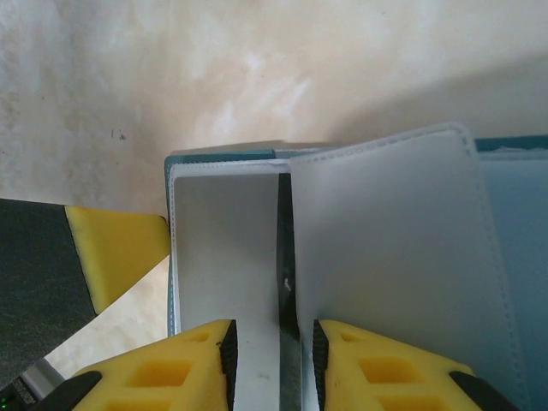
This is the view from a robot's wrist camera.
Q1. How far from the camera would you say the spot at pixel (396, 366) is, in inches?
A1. 2.8 inches

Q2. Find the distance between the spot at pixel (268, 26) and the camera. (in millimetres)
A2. 105 millimetres

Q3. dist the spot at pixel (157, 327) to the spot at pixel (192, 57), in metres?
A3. 0.122 metres

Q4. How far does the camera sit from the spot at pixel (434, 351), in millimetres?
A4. 78 millimetres

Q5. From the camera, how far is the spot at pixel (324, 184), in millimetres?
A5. 90 millimetres

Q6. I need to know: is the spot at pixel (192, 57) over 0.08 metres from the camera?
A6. yes

